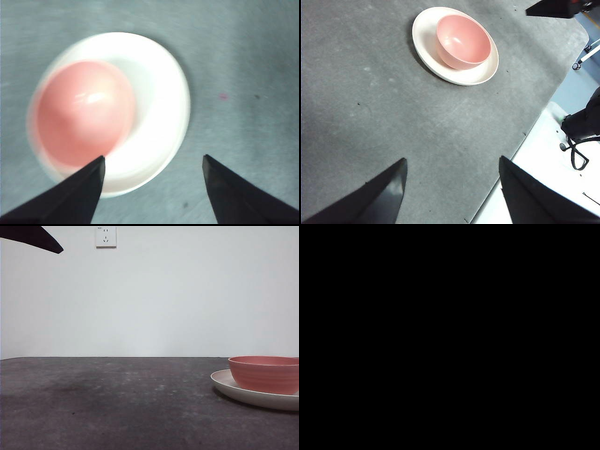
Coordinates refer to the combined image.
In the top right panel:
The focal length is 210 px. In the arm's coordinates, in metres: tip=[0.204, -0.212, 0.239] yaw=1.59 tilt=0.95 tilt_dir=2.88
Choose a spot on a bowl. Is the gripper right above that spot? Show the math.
Bowl: pixel (462, 41)
Where the gripper would land: (399, 209)
Gap right in the image ≈ 0.093 m
Gap up in the image ≈ 0.346 m
Image right, in the arm's axes = (cos(yaw), sin(yaw)) = (cos(1.59), sin(1.59)) = (-0.019, 1.000)
Image up, in the arm's axes = (-sin(yaw), cos(yaw)) = (-1.000, -0.019)
Move = gap right · image right + gap up · image up = 0.093 · (-0.019, 1.000) + 0.346 · (-1.000, -0.019) = (-0.348, 0.086) m
Goal = tip + move = (0.204, -0.212) + (-0.348, 0.086) = (-0.144, -0.126) m
Distance to move = √((-0.348)² + 0.086²) = 0.358 m
Lined up (within 0.02 m)? 0.358 ≥ 0.02, so no
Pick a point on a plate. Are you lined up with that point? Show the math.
Plate: pixel (423, 37)
Where the gripper would land: (399, 209)
Gap right in the image ≈ 0.005 m
Gap up in the image ≈ 0.330 m
Image right, in the arm's axes = (cos(yaw), sin(yaw)) = (cos(1.59), sin(1.59)) = (-0.019, 1.000)
Image up, in the arm's axes = (-sin(yaw), cos(yaw)) = (-1.000, -0.019)
Move = gap right · image right + gap up · image up = 0.005 · (-0.019, 1.000) + 0.330 · (-1.000, -0.019) = (-0.330, -0.001) m
Goal = tip + move = (0.204, -0.212) + (-0.330, -0.001) = (-0.126, -0.213) m
Distance to move = √((-0.330)² + (-0.001)²) = 0.330 m
Lined up (within 0.02 m)? 0.330 ≥ 0.02, so no
